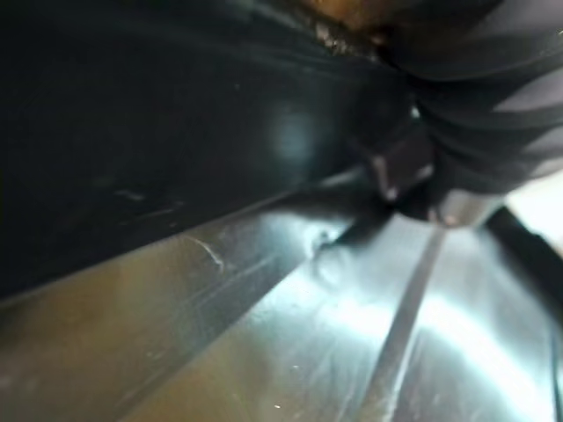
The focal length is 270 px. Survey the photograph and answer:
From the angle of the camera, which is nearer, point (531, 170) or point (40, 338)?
point (40, 338)

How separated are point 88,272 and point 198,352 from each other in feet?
0.11

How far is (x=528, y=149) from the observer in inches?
2.74

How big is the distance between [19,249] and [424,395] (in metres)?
0.11

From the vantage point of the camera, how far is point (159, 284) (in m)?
0.07

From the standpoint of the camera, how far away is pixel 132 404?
3.23 inches

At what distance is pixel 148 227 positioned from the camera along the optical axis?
0.06m

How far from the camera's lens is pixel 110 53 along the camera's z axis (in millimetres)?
39

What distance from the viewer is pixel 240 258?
7.9 centimetres

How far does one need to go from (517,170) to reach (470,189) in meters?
0.02

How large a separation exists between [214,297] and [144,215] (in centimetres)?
2.8

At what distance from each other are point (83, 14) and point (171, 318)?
0.06 m

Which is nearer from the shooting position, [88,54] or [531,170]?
[88,54]

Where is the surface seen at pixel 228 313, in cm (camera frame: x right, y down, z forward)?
(-1.6, 2.5, 7.2)

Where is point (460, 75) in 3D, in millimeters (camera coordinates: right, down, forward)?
(39, -33, 61)

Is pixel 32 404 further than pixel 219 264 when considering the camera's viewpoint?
No

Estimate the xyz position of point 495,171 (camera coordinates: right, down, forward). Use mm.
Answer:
(63, -14, 81)

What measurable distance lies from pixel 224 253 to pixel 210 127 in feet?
0.12

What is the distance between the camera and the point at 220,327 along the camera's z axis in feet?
0.23

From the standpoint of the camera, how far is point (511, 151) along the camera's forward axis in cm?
7.4

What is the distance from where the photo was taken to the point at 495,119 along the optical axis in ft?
0.23
